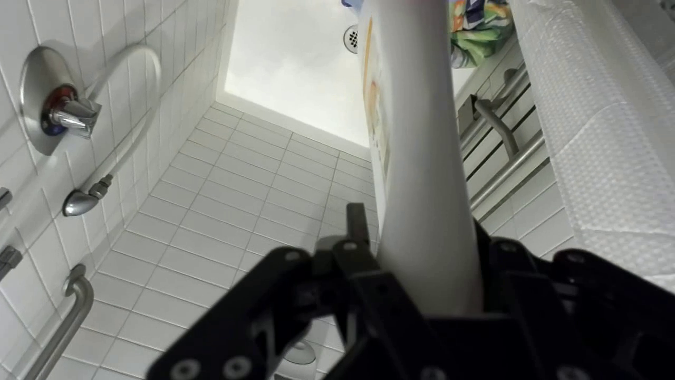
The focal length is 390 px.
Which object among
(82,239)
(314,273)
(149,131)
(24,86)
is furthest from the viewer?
(149,131)

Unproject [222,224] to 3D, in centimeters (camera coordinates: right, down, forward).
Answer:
(-40.9, 12.2, 137.0)

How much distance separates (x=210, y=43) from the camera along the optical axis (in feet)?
4.61

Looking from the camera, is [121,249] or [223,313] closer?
[223,313]

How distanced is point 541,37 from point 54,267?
110.9cm

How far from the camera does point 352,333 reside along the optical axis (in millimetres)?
105

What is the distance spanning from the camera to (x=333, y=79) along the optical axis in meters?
1.69

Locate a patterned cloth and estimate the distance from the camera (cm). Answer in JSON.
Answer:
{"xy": [481, 37], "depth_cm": 129.6}

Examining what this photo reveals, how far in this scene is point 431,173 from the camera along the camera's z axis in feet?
0.45

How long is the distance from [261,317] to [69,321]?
106.9 cm

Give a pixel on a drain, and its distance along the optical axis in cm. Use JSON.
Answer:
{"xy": [349, 38], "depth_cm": 154.6}

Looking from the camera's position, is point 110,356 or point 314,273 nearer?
point 314,273

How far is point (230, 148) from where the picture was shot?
1632 millimetres

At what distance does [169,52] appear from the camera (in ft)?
3.51

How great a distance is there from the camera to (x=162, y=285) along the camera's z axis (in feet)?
3.81

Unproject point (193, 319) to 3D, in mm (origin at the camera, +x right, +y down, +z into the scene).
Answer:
(-421, 378, 1128)

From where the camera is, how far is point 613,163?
445 mm

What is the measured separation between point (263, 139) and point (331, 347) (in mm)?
951

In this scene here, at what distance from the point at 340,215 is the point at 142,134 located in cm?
81.0
